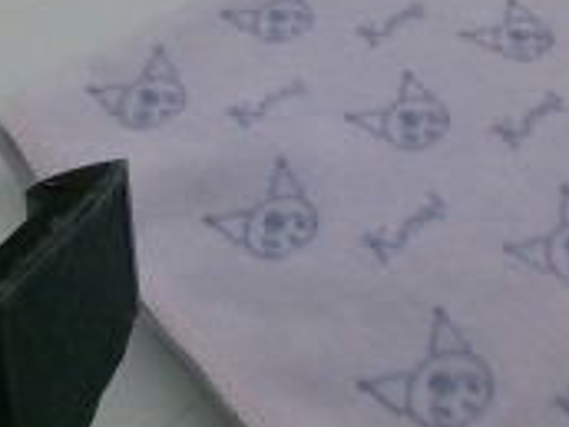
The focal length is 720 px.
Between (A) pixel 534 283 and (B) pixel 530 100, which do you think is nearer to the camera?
(A) pixel 534 283

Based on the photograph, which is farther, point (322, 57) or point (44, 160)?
point (322, 57)

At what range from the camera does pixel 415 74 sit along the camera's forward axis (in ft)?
0.764

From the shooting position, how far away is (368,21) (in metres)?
0.244

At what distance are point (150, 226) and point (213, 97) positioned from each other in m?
0.049

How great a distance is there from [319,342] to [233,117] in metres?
0.076

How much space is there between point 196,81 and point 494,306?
0.113 meters

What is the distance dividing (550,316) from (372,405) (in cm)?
5.4

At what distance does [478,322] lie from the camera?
0.187 m

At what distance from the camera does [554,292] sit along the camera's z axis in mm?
190

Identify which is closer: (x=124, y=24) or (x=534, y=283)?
(x=534, y=283)

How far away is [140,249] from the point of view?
194 mm

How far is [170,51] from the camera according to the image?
231 mm

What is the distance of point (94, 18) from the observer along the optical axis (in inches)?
10.42

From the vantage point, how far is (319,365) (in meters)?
0.180

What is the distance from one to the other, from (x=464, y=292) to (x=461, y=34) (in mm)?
100

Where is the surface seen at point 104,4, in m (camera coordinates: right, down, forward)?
(-0.067, -0.078, 0.269)

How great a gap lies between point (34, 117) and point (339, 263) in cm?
9.9

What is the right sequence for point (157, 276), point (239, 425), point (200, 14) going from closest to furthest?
point (239, 425) → point (157, 276) → point (200, 14)

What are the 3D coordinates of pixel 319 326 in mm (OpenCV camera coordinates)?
(9, 28, 185)

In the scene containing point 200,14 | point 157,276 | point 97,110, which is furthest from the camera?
point 200,14

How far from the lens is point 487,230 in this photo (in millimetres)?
201

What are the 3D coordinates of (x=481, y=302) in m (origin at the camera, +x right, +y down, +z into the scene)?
(0.053, 0.024, 0.190)
